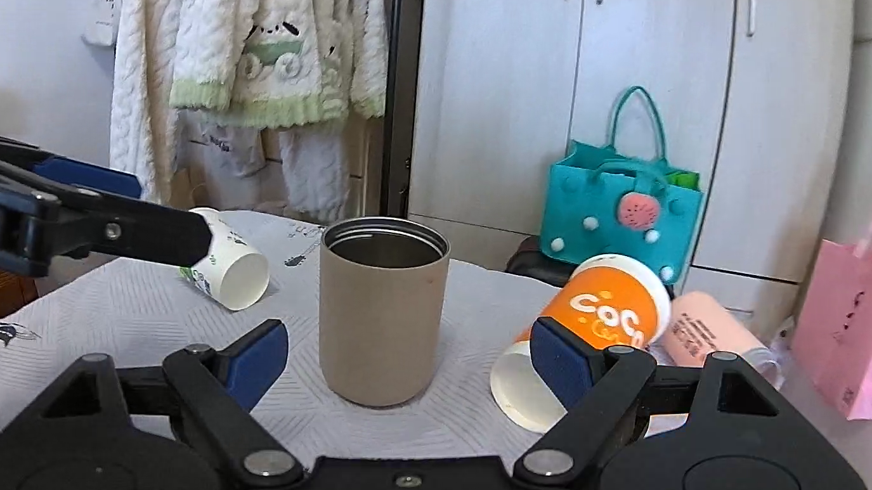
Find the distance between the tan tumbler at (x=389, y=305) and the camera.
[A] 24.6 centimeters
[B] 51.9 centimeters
A
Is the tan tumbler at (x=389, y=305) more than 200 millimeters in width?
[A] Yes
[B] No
B
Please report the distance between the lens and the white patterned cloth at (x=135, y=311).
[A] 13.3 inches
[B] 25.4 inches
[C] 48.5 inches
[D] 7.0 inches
A
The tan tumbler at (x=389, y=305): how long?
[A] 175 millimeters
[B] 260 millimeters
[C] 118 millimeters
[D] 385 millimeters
C
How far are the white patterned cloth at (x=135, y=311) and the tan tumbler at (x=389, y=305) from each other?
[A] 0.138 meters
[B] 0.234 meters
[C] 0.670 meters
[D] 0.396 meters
B
